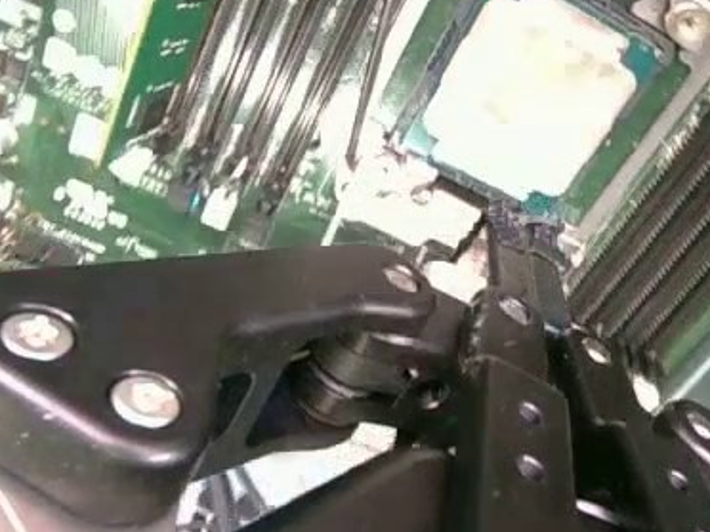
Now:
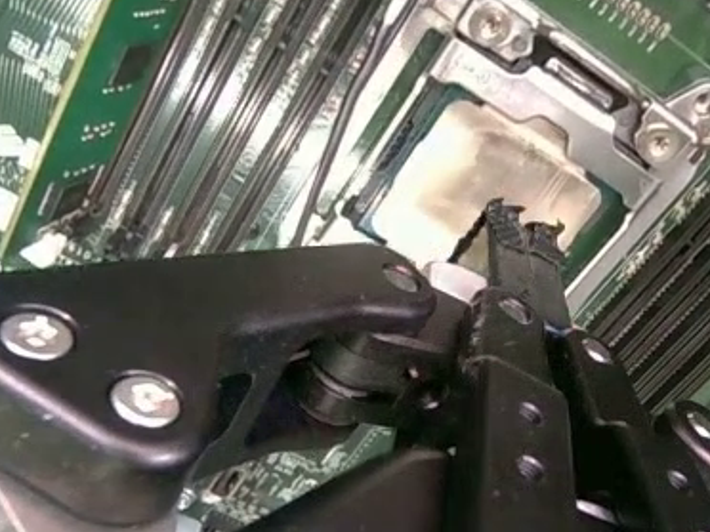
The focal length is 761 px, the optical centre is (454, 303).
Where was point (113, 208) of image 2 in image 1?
[188, 128]
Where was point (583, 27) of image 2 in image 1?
out of view
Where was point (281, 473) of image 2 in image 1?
hidden
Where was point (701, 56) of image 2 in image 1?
out of view
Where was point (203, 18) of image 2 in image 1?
out of view
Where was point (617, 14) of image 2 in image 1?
out of view
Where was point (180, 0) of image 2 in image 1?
out of view
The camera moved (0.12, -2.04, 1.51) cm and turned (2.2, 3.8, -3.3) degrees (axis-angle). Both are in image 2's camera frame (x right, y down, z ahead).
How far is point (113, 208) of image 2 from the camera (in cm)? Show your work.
Match in image 1: (188, 128)
Lens distortion: small
With the camera's turn undone = (188, 128) rotated by (-2.2, -3.8, 3.3) degrees = (143, 138)
Parallax in y = 138 - 208 = -70 px
Pixels from centre = 138 - 303 = -165 px
Depth = (focal length · move down - pixels from centre · move ahead) / parallax = (761 · (-2.04) - (-165) · 1.51) / (-70) = (-1552.44 - (-249.15)) / (-70) = -1303.29 / (-70) = 18.6 cm
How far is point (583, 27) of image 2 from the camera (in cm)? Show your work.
Match in image 1: out of view, so can't triangulate
Depth by eye ≈ 16.2 cm
